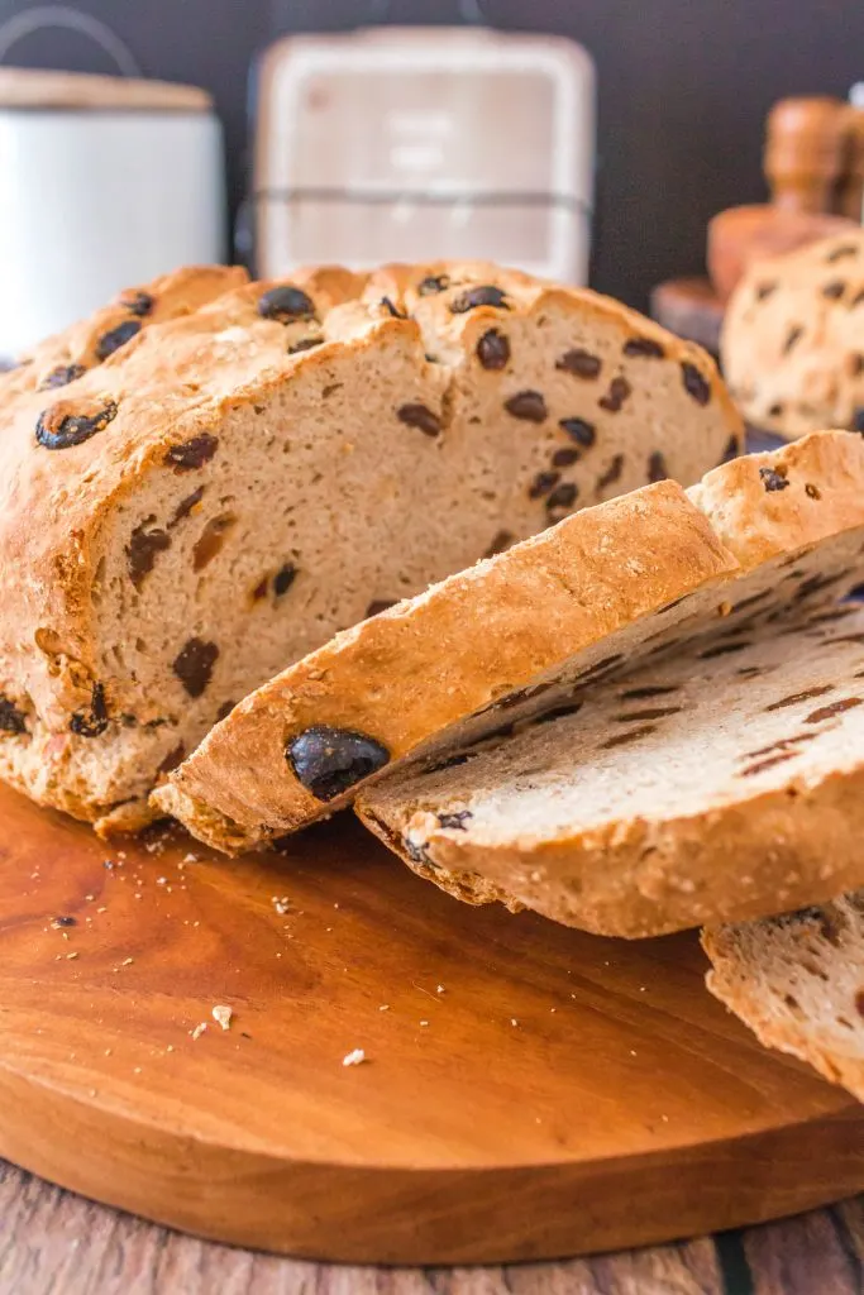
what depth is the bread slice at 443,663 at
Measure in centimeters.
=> about 29.6 cm
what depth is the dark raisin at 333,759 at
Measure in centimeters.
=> about 29.9 cm
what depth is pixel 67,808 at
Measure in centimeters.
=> about 34.6 cm
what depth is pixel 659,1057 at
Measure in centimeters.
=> about 28.5 cm
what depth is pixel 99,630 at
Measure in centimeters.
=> about 33.2 cm
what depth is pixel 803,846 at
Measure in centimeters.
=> about 26.5 cm
